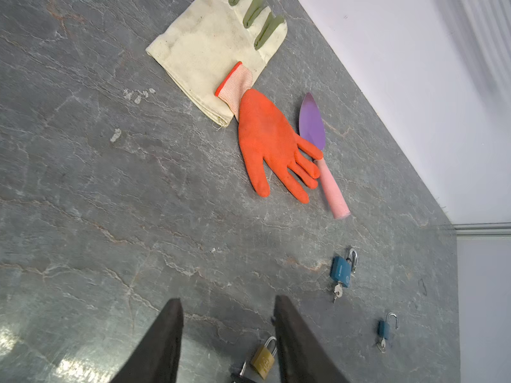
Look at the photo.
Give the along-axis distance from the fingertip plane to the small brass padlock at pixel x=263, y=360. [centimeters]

8.2 centimeters

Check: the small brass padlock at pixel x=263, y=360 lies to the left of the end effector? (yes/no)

no

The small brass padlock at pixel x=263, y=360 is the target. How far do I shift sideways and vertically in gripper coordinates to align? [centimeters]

right 4.8 centimeters, down 19.8 centimeters

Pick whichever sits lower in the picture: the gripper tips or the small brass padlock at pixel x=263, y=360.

the small brass padlock at pixel x=263, y=360

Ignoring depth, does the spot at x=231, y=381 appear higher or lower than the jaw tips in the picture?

lower

